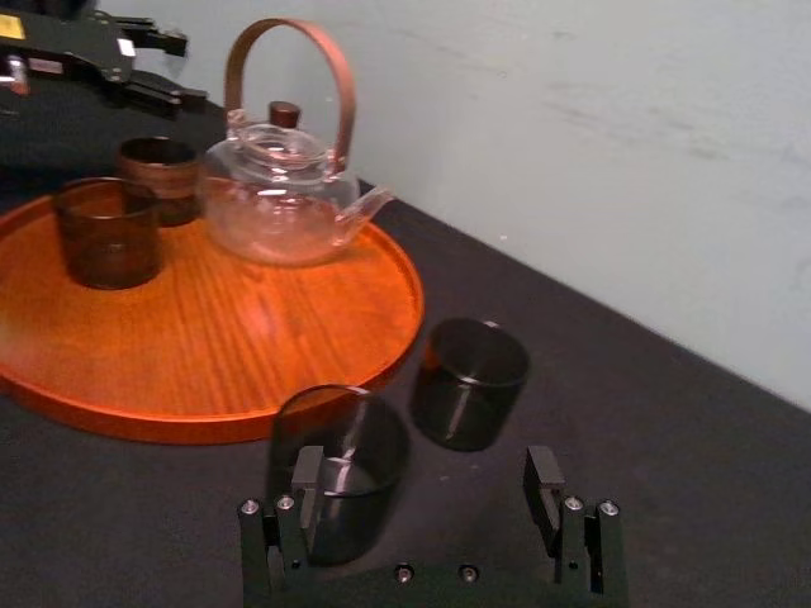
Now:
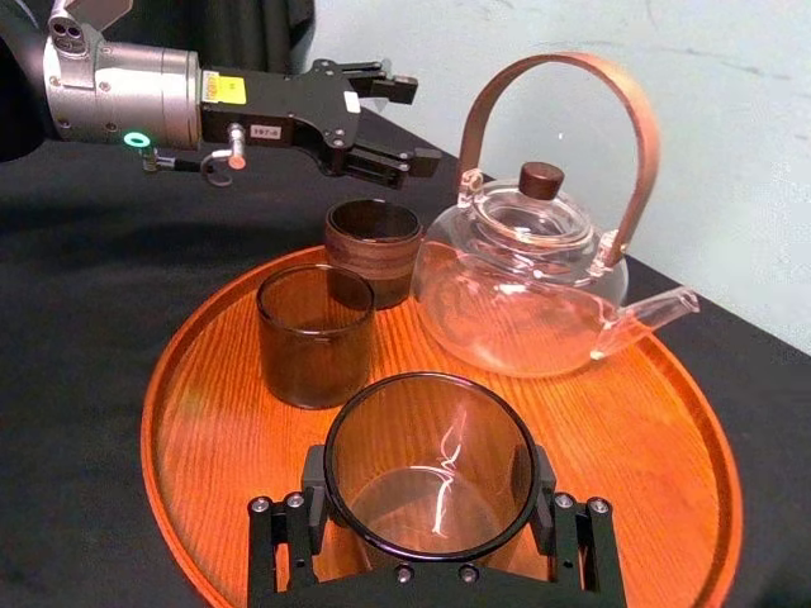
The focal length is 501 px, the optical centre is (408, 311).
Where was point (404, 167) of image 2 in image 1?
[176, 101]
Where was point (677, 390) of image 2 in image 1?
[399, 268]
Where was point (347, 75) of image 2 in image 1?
[122, 26]
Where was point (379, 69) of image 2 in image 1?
[151, 24]
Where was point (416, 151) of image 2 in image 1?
[186, 90]
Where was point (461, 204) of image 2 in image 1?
[231, 138]
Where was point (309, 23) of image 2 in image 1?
out of view
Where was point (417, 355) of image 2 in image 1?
[205, 258]
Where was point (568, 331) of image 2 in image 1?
[312, 223]
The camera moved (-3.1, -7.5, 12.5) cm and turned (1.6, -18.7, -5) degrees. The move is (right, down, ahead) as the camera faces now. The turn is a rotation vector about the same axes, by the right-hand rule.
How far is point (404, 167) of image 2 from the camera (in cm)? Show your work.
In image 1: (176, 101)
Lens distortion: small
With the camera's turn undone = (176, 101) rotated by (-1.6, 18.7, 5) degrees = (372, 123)
Disparity in y = 123 − 167 = -44 px
Pixels from centre = 123 − 311 = -188 px
Depth = (focal length × move down − pixels from centre × move ahead) / disparity = (501 × (-7.5) − (-188) × 12.5) / (-44) = (-3757.5 − (-2350)) / (-44) = -1407.5 / (-44) = 32.0 cm
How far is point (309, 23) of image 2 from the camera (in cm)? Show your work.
In image 1: out of view, so can't triangulate
Depth by eye ≈ 89.5 cm
